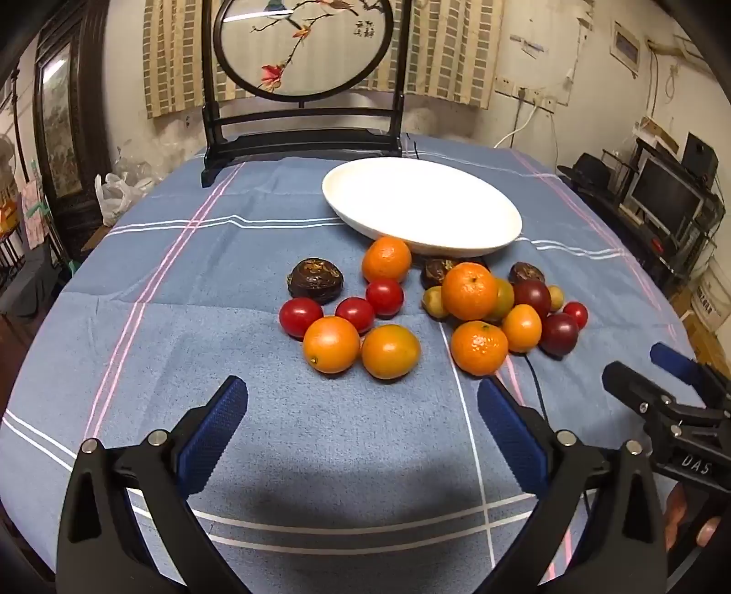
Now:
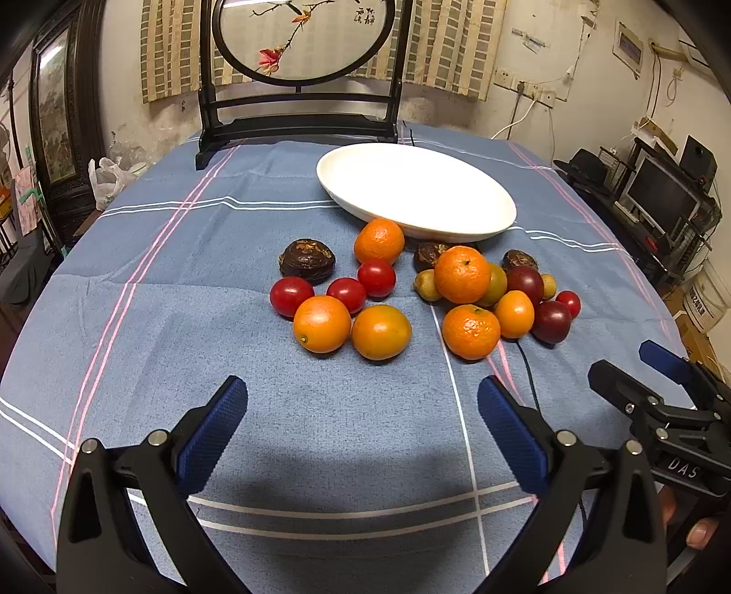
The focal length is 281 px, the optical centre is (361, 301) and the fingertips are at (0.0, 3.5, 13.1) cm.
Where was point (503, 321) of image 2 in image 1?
[510, 336]
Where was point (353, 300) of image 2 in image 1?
[362, 320]
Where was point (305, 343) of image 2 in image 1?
[316, 364]
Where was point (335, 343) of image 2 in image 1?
[344, 363]
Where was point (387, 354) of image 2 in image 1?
[396, 373]
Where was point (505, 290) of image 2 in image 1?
[513, 304]
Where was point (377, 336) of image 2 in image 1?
[386, 355]
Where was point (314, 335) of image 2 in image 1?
[324, 356]
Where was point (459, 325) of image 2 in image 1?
[467, 342]
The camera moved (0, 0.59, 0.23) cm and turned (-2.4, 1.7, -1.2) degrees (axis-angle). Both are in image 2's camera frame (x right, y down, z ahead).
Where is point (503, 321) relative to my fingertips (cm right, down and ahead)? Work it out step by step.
Same point in image 1: (510, 336)
Lens distortion: too large to triangulate
Depth ≈ 20.2 cm
Right of the camera ≈ 11.2 cm
Down from the camera ≈ 1.6 cm
Offset = (right, down, depth) − fingertips = (11.2, 1.6, 20.2) − (0.0, 3.5, 13.1) = (11.2, -1.9, 7.1) cm
Between the fingers? no
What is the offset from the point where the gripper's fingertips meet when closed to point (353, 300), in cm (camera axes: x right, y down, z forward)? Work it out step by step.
Same point in image 1: (362, 320)
Lens distortion: small
Without the rotation = (362, 320) rotated by (2.4, -1.7, 1.2) degrees = (353, 308)
Shift in y = 308 − 300 = 8 px, too small to triangulate
Depth ≈ 20.1 cm
Right of the camera = (x − centre x) × depth ÷ focal length = (353 − 361) × 20.1 ÷ 281 = -0.6 cm
Down from the camera = (y − centre y) × depth ÷ focal length = (300 − 301) × 20.1 ÷ 281 = -0.1 cm
Offset = (right, down, depth) − fingertips = (-0.6, -0.1, 20.1) − (0.0, 3.5, 13.1) = (-0.6, -3.6, 7.0) cm
Between the fingers? no
